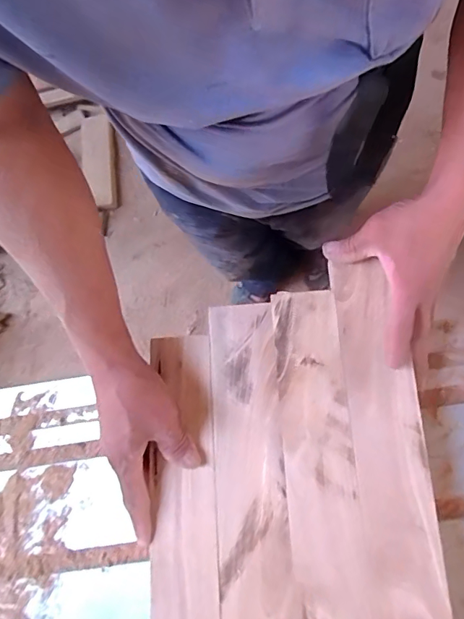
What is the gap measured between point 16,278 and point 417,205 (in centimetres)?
131.6

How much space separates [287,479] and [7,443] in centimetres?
31.5

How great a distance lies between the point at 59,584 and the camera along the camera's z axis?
492mm

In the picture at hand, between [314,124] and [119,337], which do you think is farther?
[119,337]

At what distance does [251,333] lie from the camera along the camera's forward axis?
444mm

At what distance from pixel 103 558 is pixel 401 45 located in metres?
0.547

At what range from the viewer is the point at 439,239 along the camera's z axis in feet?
1.231

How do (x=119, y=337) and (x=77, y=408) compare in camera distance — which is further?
(x=77, y=408)

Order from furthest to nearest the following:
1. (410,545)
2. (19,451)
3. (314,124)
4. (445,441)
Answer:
(19,451)
(445,441)
(410,545)
(314,124)

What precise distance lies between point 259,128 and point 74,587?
1.588ft

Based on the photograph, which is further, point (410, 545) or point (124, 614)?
point (124, 614)

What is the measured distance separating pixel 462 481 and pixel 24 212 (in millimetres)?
481

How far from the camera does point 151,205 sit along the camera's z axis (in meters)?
1.412

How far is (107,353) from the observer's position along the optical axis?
1.274ft

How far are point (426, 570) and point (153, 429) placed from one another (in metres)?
0.259

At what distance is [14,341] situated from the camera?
4.548ft

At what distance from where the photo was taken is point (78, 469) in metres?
0.507

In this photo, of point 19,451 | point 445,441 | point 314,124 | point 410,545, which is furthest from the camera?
point 19,451

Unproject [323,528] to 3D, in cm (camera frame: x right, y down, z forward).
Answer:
(8.2, 18.9, 41.0)

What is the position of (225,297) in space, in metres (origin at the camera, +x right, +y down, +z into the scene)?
(-0.016, -0.046, 1.372)

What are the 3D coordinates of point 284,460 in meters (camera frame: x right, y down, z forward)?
(0.049, 0.135, 0.421)

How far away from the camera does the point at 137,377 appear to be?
0.395 m

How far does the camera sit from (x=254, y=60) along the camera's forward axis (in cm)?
26.4
